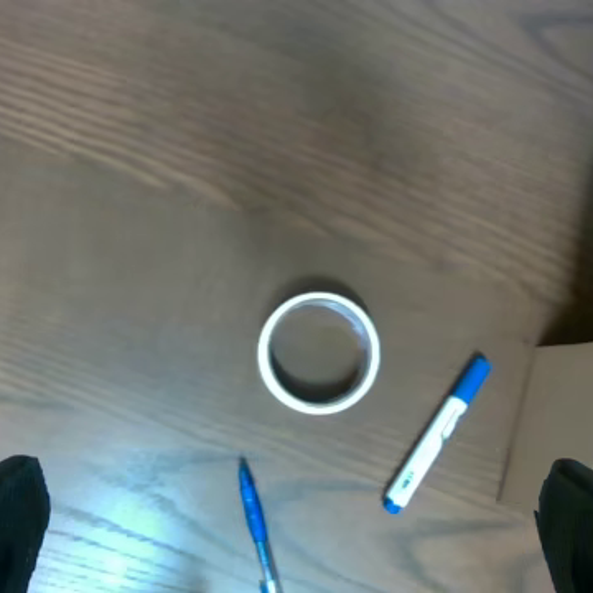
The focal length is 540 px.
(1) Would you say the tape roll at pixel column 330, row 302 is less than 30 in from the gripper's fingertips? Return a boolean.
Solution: True
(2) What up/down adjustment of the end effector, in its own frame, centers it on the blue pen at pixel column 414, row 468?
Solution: Down: 8.9 in.
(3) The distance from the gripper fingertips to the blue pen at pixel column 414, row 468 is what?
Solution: 13.6 in.
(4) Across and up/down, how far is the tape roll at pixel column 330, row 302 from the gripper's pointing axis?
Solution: Right: 1.3 in / down: 4.5 in.
